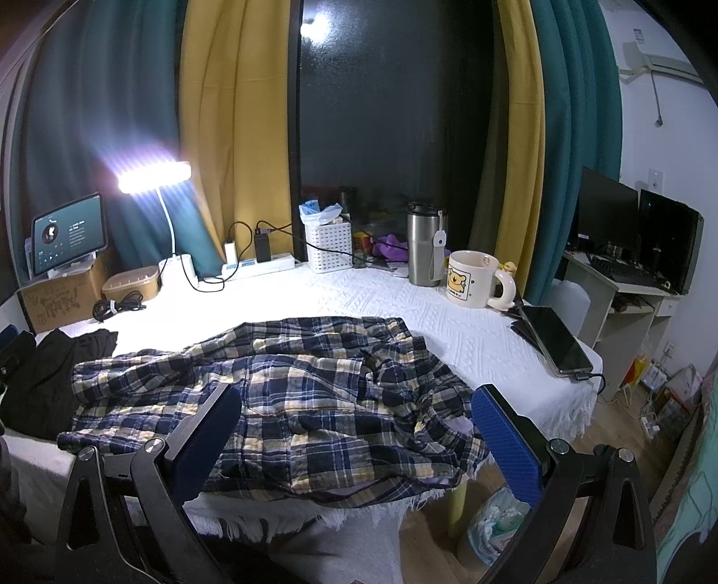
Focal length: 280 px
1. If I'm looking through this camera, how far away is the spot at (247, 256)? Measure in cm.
Approximately 68.4 centimeters.
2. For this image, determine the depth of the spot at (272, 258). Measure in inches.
Approximately 27.0 inches.
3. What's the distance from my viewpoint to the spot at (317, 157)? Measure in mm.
Approximately 624 millimeters.
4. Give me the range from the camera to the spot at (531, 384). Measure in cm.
Approximately 30.1 centimeters.
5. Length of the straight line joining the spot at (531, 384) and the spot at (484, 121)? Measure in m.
Approximately 0.814 meters.
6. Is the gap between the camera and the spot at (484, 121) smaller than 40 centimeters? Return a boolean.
False
